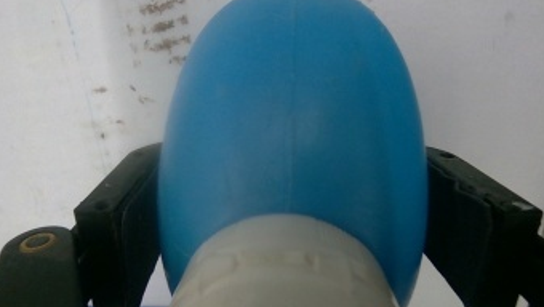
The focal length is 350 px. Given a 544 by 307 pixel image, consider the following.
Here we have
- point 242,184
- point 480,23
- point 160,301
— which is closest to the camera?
point 242,184

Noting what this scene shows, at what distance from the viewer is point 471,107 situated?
0.705 ft

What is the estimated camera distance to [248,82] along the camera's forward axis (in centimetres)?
7.1

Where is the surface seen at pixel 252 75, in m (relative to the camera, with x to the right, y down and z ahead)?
(-0.004, -0.016, 0.072)

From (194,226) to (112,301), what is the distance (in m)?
0.027

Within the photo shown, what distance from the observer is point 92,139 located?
0.235 m

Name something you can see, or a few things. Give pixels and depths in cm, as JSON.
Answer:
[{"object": "blue bottle", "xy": [295, 99], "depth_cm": 7.0}]

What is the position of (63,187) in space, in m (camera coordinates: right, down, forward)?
(-0.155, 0.026, 0.249)

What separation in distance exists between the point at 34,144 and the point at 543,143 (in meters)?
0.337

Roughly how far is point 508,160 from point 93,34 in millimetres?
273

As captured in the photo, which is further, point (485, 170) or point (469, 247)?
point (485, 170)

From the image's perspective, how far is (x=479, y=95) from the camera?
21.2 centimetres

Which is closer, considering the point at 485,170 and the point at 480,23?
the point at 480,23

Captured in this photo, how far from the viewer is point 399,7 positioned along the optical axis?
0.198m

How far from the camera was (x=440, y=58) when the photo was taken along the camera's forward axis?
0.676 ft

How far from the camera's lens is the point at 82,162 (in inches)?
9.50

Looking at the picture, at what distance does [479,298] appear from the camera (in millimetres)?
79

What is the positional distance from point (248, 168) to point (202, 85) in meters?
0.022
